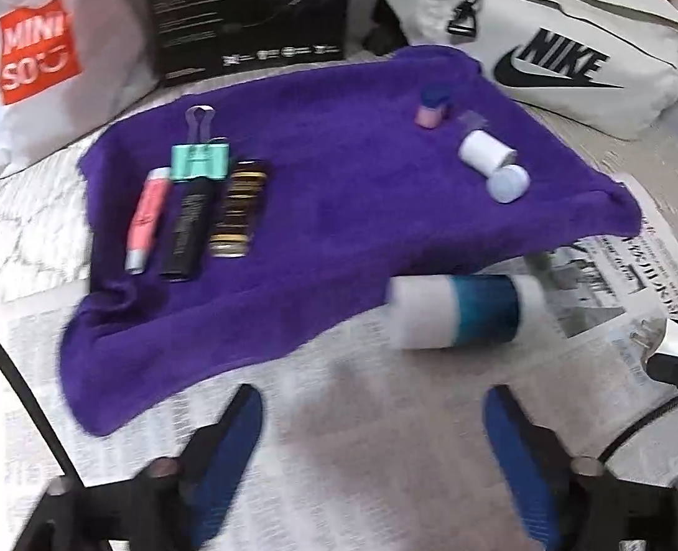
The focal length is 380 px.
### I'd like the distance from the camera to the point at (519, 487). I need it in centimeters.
7.6 cm

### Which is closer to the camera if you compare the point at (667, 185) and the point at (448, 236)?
The point at (448, 236)

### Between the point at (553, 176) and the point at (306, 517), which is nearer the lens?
The point at (306, 517)

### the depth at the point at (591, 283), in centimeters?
21.6 cm

